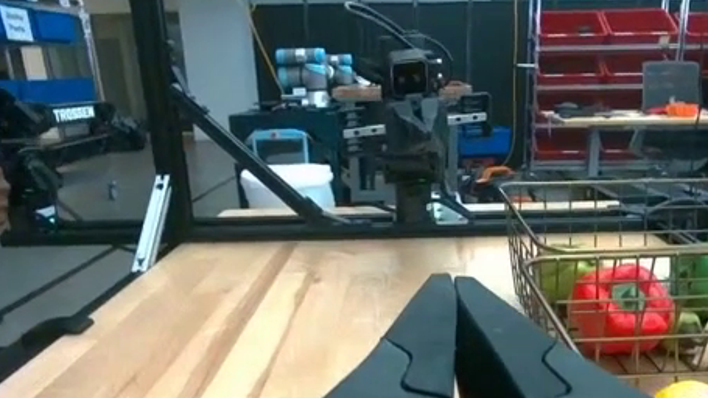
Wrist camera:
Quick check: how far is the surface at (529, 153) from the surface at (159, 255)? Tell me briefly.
Roughly 3.93 m.
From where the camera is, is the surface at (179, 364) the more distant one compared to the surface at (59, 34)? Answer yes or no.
no
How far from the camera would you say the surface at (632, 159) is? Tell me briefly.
Estimated at 3.47 m.
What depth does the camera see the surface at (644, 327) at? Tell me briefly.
0.38 m, roughly.
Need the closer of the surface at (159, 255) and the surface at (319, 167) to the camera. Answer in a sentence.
The surface at (159, 255) is the nearer one.
